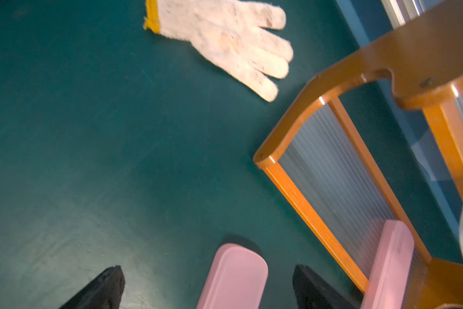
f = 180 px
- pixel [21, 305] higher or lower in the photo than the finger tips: lower
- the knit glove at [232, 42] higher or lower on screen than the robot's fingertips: higher
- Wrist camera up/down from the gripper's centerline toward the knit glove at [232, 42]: up
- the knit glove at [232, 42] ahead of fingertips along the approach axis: 8.3 inches
